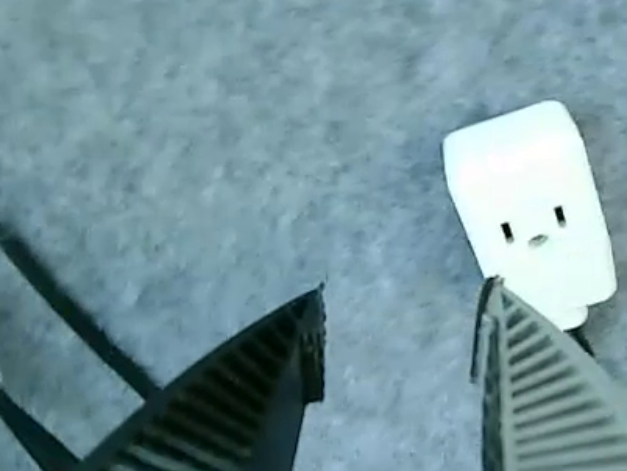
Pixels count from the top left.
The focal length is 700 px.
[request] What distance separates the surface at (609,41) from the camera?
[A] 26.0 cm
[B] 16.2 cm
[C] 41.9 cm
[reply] [B] 16.2 cm
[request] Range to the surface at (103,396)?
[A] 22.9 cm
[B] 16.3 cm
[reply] [A] 22.9 cm
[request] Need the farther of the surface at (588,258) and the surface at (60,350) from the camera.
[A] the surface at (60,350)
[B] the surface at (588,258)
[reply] [A] the surface at (60,350)
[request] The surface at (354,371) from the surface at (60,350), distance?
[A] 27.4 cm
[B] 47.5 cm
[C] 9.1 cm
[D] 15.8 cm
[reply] [C] 9.1 cm
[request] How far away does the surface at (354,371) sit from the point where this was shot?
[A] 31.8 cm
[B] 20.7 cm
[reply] [B] 20.7 cm
